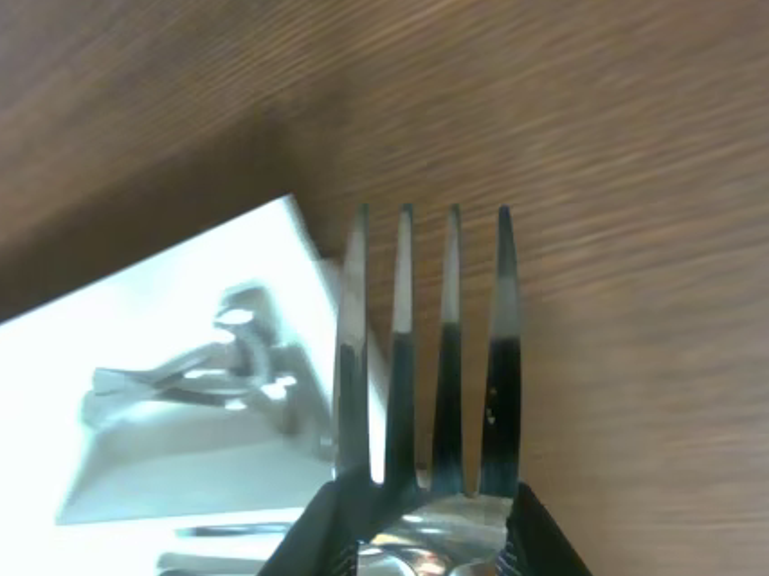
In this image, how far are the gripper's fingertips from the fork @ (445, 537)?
approx. 0.6 centimeters
